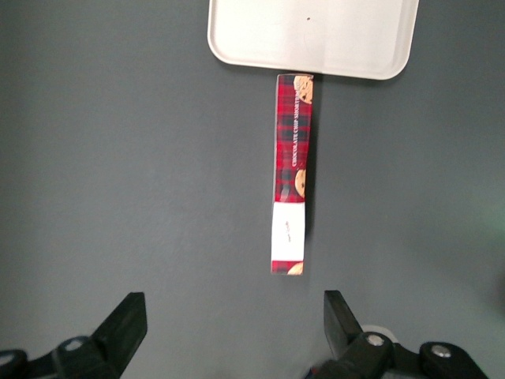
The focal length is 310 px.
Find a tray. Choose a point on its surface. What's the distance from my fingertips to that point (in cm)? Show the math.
Where the fingertips would meet: pixel (232, 291), depth ≈ 16.3 cm
Tray: pixel (360, 39), depth ≈ 40.0 cm
Forward = object depth − fingertip depth = 40.0 − 16.3 = 23.7 cm
Right of the fingertips ≈ 15.0 cm
Down from the fingertips ≈ -25.6 cm
Straight-line distance = √(forward² + right² + down²) = √(23.7² + 15.0² + (-25.6)²) = 38.0 cm
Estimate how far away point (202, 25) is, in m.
0.402
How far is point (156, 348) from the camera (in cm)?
49.5
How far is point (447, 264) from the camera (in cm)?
46.3
